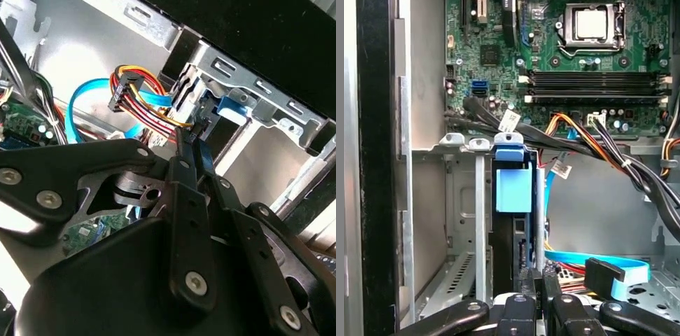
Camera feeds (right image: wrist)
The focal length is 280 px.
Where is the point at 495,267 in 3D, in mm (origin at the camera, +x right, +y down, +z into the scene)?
(-10, 63, 174)

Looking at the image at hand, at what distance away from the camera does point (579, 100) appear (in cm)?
28.4

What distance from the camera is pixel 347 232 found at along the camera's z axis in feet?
1.103

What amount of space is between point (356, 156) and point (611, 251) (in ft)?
1.064

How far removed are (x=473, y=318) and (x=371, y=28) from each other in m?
0.151

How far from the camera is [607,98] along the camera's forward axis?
27.5cm

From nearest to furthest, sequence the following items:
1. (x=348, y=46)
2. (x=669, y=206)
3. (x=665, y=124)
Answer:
(x=669, y=206), (x=665, y=124), (x=348, y=46)

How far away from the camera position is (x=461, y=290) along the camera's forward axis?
221 mm

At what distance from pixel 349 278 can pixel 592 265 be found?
307 mm

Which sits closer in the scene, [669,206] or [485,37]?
[669,206]

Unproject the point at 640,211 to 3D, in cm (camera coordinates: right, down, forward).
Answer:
(15.3, 5.1, 32.3)

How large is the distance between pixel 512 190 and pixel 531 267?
2.05 inches

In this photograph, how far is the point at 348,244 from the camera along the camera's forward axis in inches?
13.27

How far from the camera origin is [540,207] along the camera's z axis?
17.8 cm

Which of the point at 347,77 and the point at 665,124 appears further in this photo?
the point at 347,77

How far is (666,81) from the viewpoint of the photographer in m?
0.279

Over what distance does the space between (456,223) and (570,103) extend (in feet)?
0.611

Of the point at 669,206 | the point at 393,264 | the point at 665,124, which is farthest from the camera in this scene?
the point at 665,124

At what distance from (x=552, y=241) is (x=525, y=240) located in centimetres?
16.4

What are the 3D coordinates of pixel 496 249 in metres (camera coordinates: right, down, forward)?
(-0.009, 0.051, 0.173)

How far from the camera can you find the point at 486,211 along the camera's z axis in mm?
175

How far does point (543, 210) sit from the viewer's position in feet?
0.589

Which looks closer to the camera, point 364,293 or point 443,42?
point 364,293
